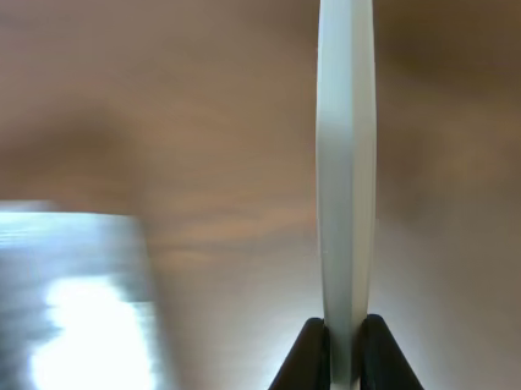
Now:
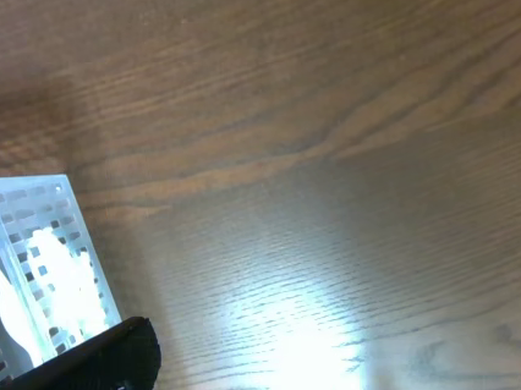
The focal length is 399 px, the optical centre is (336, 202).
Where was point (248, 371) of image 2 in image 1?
out of view
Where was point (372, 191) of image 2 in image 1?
[453, 218]
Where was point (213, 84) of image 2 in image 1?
[255, 96]
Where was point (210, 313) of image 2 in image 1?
[251, 377]
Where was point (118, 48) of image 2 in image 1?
[149, 61]
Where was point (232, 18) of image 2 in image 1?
[278, 18]
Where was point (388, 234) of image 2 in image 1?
[476, 273]
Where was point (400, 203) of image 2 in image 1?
[491, 233]
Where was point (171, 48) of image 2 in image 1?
[208, 56]
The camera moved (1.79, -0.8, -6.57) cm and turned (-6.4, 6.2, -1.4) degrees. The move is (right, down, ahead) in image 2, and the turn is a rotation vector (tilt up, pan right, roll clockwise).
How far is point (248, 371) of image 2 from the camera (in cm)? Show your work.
Match in image 1: out of view, so can't triangulate
Depth by eye ~ 35.4 cm
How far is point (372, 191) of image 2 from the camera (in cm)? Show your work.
Match in image 1: (453, 218)
Lens distortion: small
Corrected for the turn = (453, 218) rotated by (6.4, -6.2, 1.4) degrees = (408, 176)
Disparity in x = 408 - 372 = 36 px
Pixels from centre = 408 - 336 = 72 px
Depth = (focal length * move right - pixels from centre * move ahead) / disparity = (399 * 1.79 - 72 * (-6.57)) / 36 = (714.21 - (-473.04)) / 36 = 1187.25 / 36 = 33.0 cm
